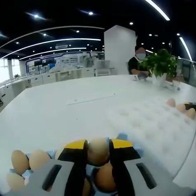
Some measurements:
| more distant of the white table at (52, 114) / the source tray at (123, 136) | white table |
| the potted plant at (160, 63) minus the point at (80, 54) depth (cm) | -466.5 |
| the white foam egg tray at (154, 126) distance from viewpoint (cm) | 16.2 |
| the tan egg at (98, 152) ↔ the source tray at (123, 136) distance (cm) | 7.9 |
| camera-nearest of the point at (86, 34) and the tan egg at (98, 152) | tan egg at (98, 152) |
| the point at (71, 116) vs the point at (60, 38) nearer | point at (71, 116) |
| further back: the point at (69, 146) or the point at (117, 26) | point at (117, 26) |
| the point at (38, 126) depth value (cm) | 21.1 |
